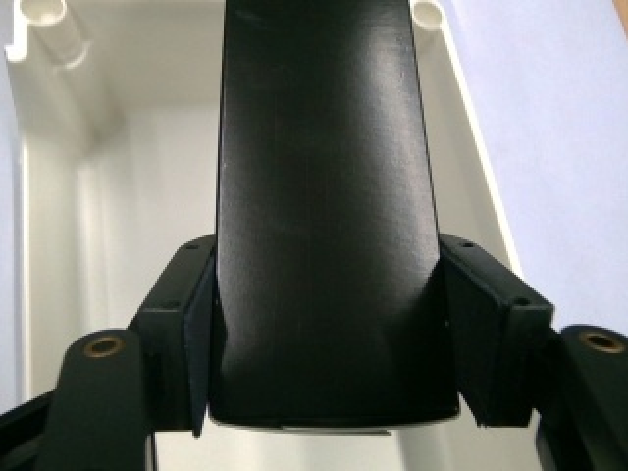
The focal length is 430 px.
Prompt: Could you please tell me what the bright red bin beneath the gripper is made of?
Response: The bin is white, and looks like plastic.

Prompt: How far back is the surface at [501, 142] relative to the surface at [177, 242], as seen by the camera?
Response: That's about 79 mm.

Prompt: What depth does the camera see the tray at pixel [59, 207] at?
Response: Close to 208 mm.

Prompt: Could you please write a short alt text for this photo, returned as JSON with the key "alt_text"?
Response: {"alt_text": "A black gripper holds a plain black box above a white plastic bin."}

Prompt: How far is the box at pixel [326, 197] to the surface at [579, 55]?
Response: It's about 362 mm.

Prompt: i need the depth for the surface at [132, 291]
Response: It's about 219 mm away.

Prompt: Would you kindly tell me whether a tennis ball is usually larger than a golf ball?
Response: Yes, a tennis ball is larger than a golf ball.

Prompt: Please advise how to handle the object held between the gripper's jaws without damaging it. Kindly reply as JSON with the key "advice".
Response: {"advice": "Grip it evenly on both sides with gentle pressure so its sides aren't crushed, and lower it slowly before letting go."}

